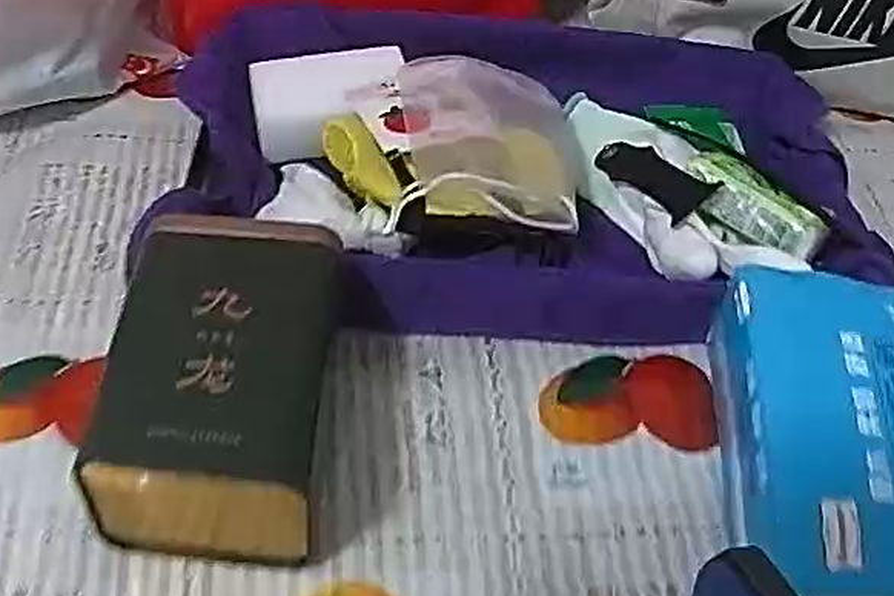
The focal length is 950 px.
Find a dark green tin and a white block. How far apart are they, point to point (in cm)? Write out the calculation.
Dark green tin: pixel (214, 395), depth ≈ 31.7 cm
White block: pixel (329, 88), depth ≈ 46.9 cm
Difference in the image plane ≈ 14.3 cm
Depth difference = 46.9 - 31.7 = 15.2 cm
Distance = √(difference in the image plane² + depth difference²) = √(14.3² + 15.2²) = 20.9 cm
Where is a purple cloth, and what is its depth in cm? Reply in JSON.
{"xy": [498, 288], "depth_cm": 39.5}
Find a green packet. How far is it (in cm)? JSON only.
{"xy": [767, 211], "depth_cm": 40.3}
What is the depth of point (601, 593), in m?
0.33
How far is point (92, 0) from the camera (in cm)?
50.3
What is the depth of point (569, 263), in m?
0.44
